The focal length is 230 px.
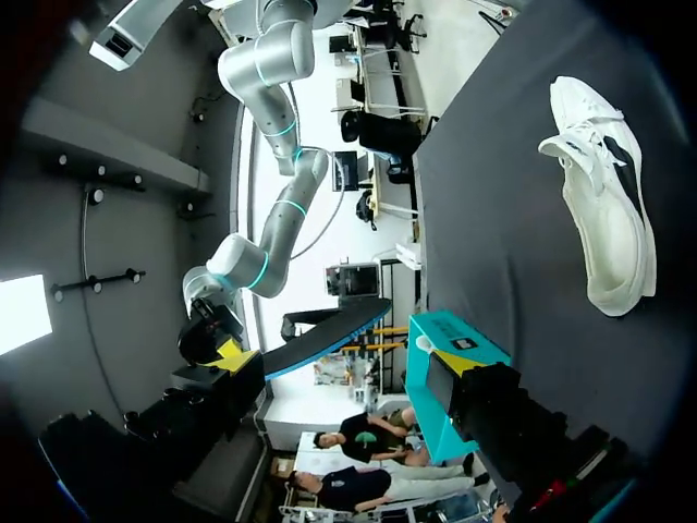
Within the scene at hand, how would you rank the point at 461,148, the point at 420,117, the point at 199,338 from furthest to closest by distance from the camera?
the point at 420,117
the point at 461,148
the point at 199,338

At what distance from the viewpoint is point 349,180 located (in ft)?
9.764

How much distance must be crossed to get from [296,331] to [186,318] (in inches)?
65.78

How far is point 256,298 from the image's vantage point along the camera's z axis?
10.816 feet

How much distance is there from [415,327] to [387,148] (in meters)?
1.792

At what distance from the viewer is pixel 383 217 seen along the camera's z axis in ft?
10.369

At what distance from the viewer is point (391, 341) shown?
10.245 ft

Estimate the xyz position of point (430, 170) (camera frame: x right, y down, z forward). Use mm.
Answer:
(319, -367, 781)

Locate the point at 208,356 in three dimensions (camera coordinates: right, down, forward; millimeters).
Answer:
(-206, 133, 278)

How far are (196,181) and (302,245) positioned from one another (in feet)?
5.760

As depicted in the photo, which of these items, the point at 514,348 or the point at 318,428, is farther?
the point at 318,428

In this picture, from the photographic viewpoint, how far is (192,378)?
0.061 meters

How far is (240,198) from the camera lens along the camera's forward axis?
2790 millimetres

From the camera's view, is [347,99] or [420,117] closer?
[420,117]

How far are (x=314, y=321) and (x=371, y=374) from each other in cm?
128.8

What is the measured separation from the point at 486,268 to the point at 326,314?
208.2 cm

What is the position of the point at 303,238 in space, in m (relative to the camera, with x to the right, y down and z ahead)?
(-0.617, -0.409, 3.201)

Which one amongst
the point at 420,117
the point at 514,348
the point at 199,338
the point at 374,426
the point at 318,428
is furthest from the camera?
the point at 318,428

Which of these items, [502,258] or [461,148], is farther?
[461,148]

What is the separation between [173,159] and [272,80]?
96.97 inches

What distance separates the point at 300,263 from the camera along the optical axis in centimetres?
323.5

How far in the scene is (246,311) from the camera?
2885mm

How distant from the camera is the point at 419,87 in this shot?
7.563 ft
